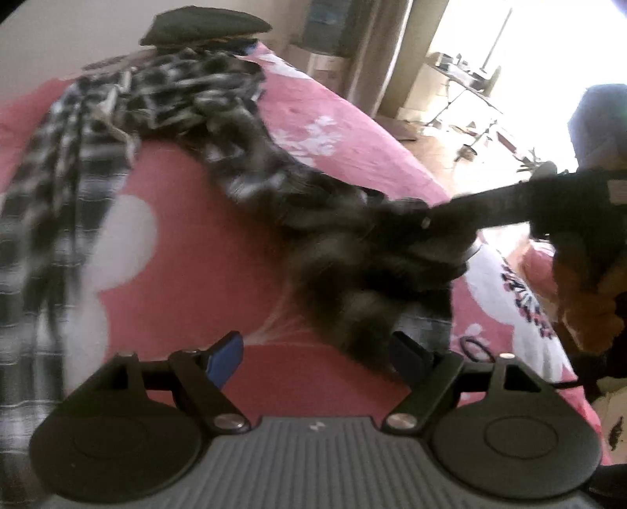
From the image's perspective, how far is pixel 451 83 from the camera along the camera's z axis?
60.13 inches

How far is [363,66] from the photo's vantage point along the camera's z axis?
1326 millimetres

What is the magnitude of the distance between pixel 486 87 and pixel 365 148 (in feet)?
5.525

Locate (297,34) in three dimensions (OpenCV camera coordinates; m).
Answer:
(-0.098, -1.344, 1.291)

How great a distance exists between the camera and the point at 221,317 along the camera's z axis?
192mm

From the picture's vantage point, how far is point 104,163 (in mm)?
215

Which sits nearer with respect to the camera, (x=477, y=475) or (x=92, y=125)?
(x=477, y=475)

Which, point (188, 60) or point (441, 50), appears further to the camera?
point (441, 50)

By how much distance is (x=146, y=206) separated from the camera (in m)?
0.227

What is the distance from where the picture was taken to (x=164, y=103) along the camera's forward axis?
11.11 inches

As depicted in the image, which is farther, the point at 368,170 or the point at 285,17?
the point at 285,17

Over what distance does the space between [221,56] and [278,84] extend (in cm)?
12.6

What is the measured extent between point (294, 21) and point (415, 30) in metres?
0.715

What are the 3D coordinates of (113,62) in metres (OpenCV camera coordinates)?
(-0.493, -0.503, 0.448)

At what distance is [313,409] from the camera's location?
0.171 metres

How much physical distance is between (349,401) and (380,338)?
4.8cm

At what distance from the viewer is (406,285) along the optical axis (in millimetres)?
202

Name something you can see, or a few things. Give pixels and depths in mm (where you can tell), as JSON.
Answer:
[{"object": "dark cushion", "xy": [204, 26]}, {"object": "pink bedspread", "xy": [204, 219], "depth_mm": 235}]
